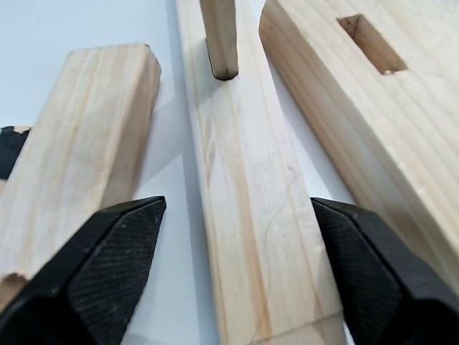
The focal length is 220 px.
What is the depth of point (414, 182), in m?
0.073
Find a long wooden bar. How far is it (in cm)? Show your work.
Location: (251, 201)
Edge pixels: (200, 180), (299, 167)
Size in pixels = sqrt((299 - 200)^2 + (180 - 167)^2) = 100 px
Real size: about 3.7 cm
Depth = focal length * real size / size in pixels = 220 * 3.7 / 100 = 8.1 cm
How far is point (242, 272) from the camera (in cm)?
6.8
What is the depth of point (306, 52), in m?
0.107
